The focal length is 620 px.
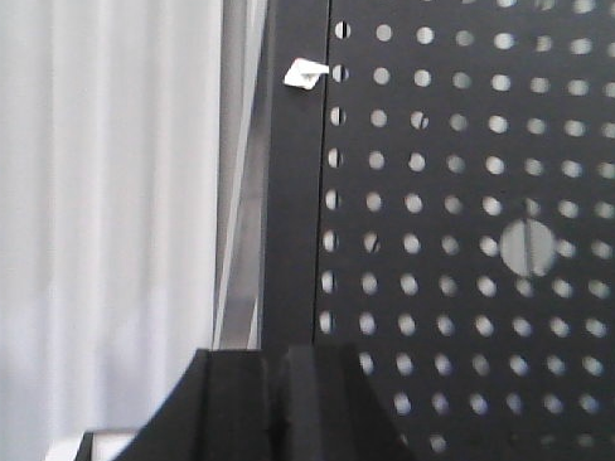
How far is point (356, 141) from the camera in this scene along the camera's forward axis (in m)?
0.243

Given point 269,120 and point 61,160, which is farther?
point 61,160

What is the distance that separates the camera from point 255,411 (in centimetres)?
9.3

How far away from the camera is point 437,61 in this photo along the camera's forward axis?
0.810ft

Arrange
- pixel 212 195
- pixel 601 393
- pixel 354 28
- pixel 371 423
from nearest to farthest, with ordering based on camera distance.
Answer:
pixel 371 423, pixel 354 28, pixel 601 393, pixel 212 195

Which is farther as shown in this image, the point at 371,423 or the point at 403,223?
the point at 403,223

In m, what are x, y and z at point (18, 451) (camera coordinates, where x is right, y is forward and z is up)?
(-0.421, 0.887, -0.322)

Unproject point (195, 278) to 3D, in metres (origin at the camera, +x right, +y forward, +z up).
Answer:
(-0.162, 0.889, -0.070)

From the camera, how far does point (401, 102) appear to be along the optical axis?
0.804 ft

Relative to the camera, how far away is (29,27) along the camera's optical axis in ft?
2.859

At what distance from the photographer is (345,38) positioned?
241 millimetres

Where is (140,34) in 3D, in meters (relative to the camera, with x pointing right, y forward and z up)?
(-0.245, 0.900, 0.287)

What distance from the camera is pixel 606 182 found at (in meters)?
0.262

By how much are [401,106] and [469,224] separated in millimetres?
55

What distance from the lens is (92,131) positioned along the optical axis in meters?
0.888

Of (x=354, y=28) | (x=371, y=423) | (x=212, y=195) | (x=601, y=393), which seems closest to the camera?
(x=371, y=423)

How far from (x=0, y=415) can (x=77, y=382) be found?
124 mm

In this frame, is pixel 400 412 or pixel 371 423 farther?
pixel 400 412

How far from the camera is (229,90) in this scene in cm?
85.0

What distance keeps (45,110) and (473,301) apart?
2.606 ft

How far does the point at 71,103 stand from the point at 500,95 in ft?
2.513

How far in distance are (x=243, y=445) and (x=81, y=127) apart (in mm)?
881

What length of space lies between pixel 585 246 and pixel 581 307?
0.083 feet
